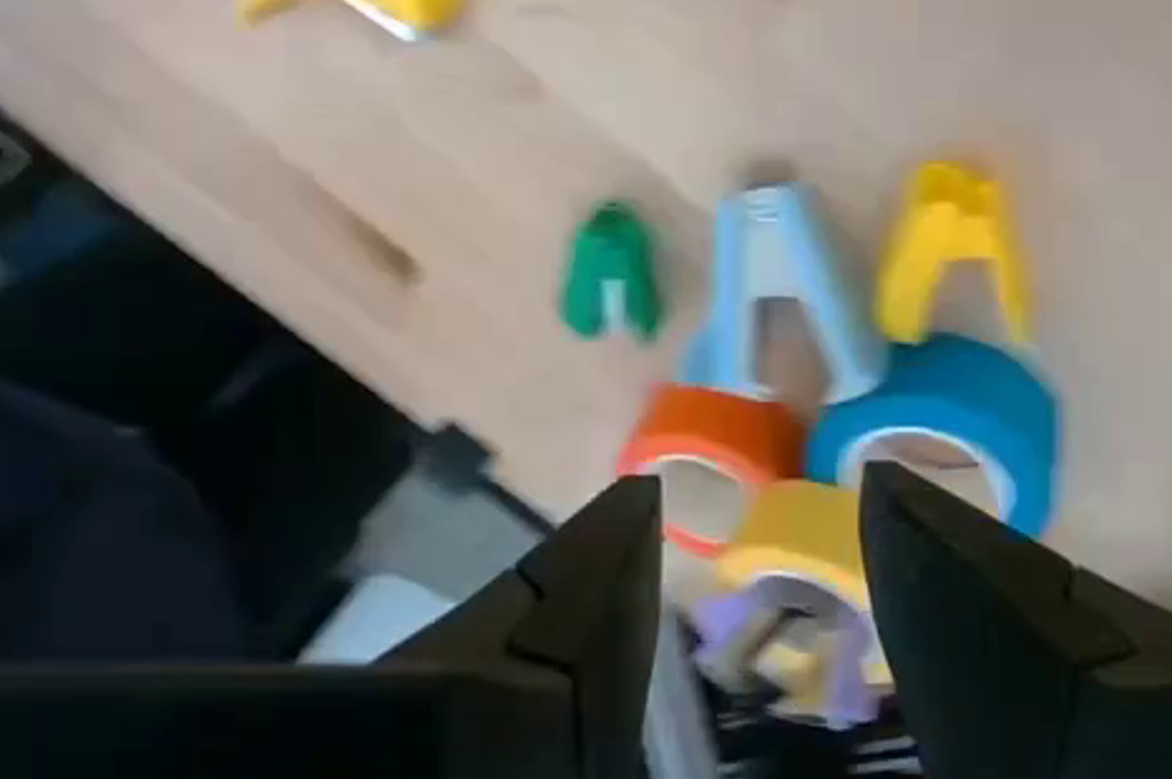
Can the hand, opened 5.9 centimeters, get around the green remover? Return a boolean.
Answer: true
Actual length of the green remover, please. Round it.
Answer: around 4 centimeters
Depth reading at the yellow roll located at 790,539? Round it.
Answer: around 21 centimeters
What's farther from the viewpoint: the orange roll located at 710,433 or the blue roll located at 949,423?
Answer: the orange roll
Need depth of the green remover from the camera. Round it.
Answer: around 22 centimeters
